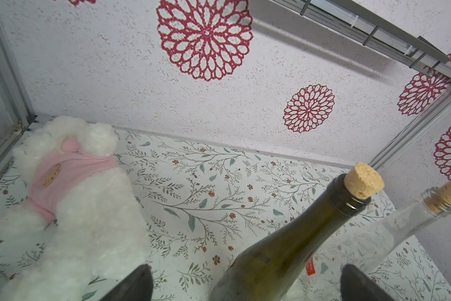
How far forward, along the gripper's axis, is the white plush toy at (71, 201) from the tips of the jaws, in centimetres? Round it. roughly 17 centimetres
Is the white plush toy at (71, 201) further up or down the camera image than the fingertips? up
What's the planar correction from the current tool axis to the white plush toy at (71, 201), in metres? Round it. left 0.26 metres and down 0.09 metres
